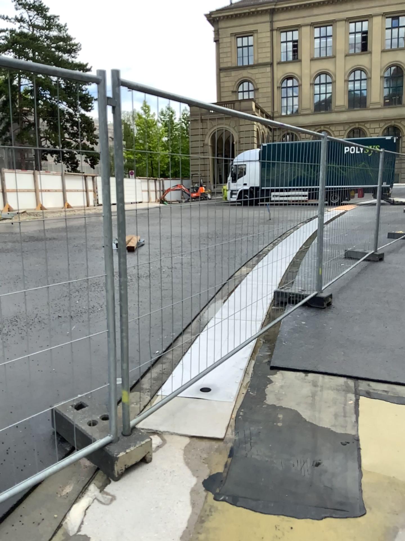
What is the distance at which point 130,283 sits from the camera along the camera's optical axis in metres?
2.36

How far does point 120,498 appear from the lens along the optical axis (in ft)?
7.09

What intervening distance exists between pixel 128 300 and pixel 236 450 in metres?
1.06

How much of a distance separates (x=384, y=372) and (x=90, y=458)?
2.31 metres

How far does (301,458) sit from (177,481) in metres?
0.68

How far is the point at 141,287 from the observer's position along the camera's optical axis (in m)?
2.48

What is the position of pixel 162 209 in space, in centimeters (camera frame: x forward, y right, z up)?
(257, -24, 34)

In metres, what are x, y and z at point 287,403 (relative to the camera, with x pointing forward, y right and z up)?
(3.04, 0.57, -0.92)

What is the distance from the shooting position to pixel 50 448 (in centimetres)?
213

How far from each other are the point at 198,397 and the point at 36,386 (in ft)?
4.61

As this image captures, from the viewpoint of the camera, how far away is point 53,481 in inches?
88.8

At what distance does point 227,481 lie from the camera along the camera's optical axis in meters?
2.27

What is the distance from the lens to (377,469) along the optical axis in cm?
235

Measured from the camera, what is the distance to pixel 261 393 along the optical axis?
3221 mm

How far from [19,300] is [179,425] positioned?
4.48 feet

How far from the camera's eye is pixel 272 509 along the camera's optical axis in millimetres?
2051

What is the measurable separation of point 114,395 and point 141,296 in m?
0.55

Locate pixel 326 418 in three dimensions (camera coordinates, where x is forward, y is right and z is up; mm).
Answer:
(2830, 784, -947)
